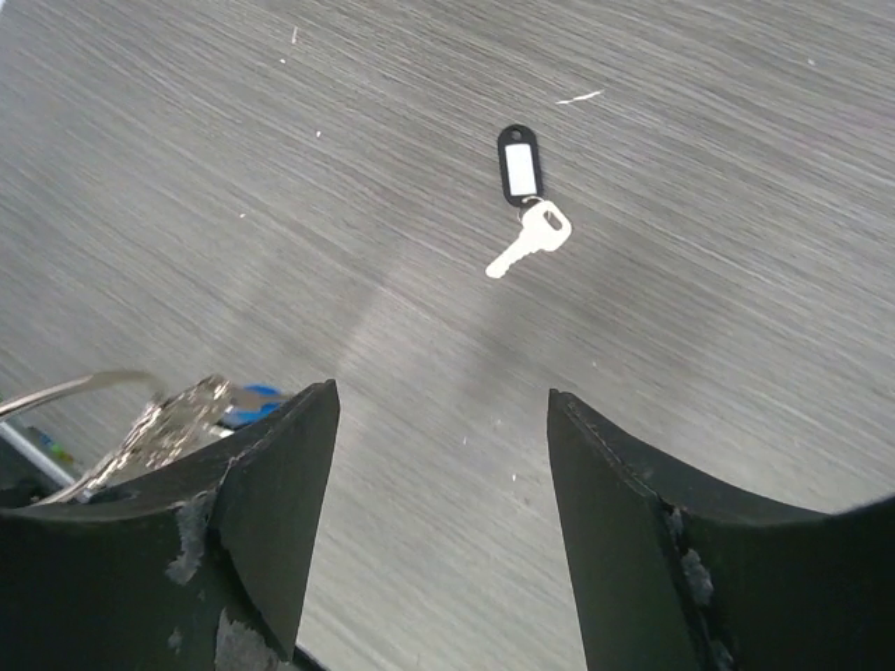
1. whats the distance to the black tag at column 518, row 143 from the gripper fingers
Give it in inches.
7.9
2. Exercise: find the lateral displacement from the fingertips to the key at column 539, row 236. Give it in inches. Positive means left.
-2.0
3. How far does the hand have to reach forward to get level with the key at column 539, row 236, in inches?
6.1
